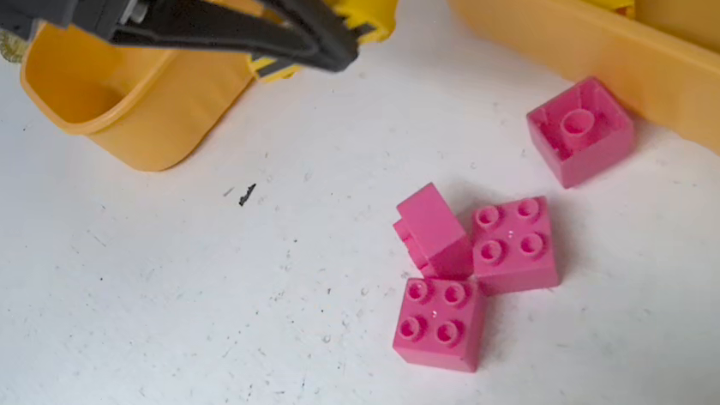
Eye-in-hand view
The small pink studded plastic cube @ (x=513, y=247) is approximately 31 mm in width.
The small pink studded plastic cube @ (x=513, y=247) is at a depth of 241 mm.
